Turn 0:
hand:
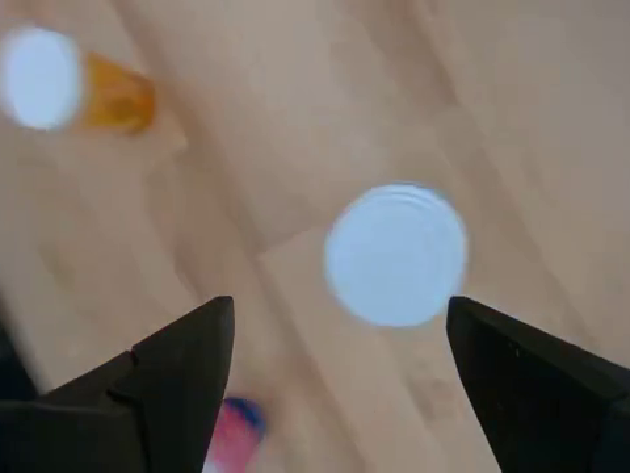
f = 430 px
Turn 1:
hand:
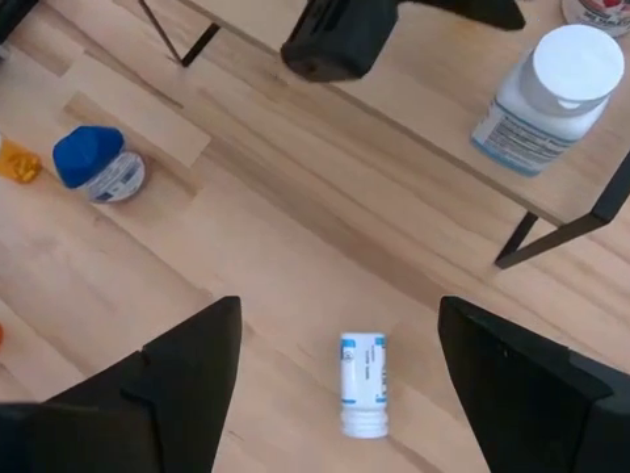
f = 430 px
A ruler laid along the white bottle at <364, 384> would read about 8.3 cm.
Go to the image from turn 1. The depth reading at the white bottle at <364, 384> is 34.4 cm.
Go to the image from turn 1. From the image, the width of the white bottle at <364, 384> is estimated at 3.7 cm.
